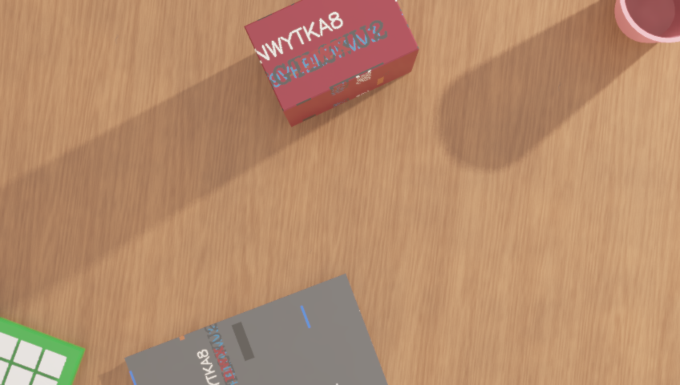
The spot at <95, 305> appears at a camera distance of 1.5 metres.
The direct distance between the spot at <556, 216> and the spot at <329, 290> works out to 0.2 metres.
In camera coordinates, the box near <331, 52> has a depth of 1.3 metres.
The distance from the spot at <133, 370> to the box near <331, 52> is 0.3 metres.
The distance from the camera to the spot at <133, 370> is 1.5 metres.
